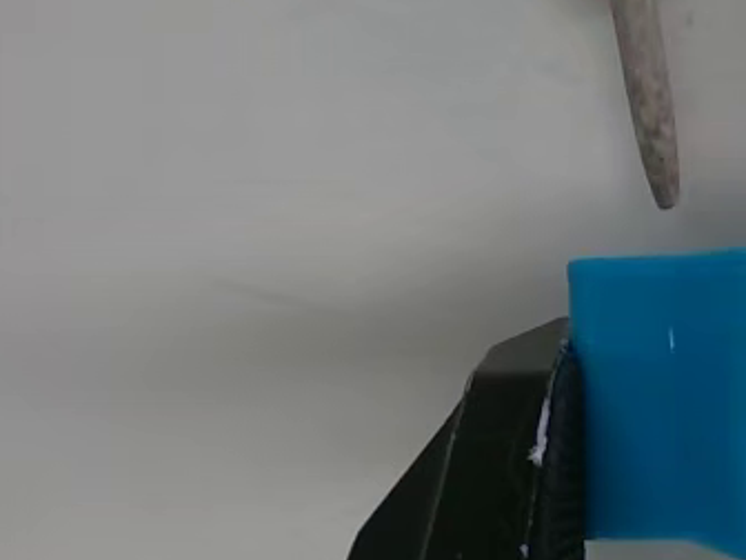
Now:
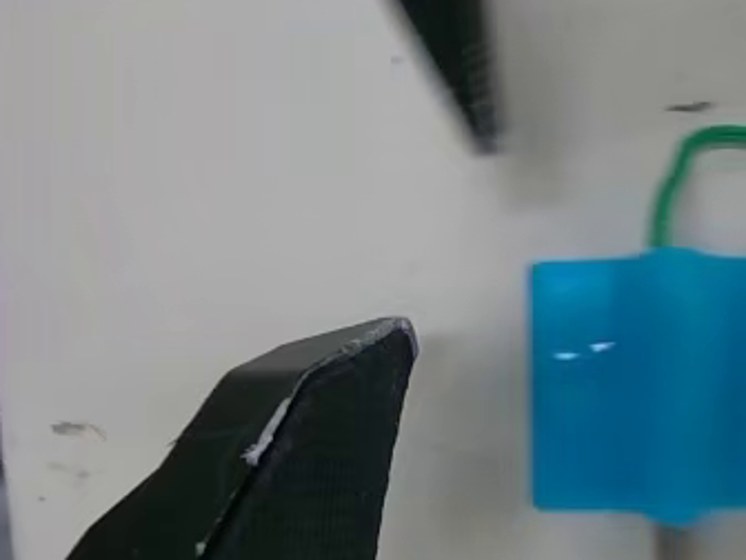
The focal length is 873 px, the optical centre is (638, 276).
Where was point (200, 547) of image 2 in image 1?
on the gripper
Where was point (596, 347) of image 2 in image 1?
moved
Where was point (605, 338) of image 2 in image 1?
moved
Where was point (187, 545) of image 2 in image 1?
on the gripper
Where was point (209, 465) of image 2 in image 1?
on the gripper
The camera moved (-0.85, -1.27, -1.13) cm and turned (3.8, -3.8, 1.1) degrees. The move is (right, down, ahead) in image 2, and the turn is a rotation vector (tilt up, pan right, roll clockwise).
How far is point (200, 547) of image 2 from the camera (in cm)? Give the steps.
Match in image 1: it moves with the camera, so can't triangulate
Depth ≈ 5.8 cm
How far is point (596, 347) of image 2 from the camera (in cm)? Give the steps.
Match in image 1: it moved, so can't triangulate
Depth ≈ 10.2 cm
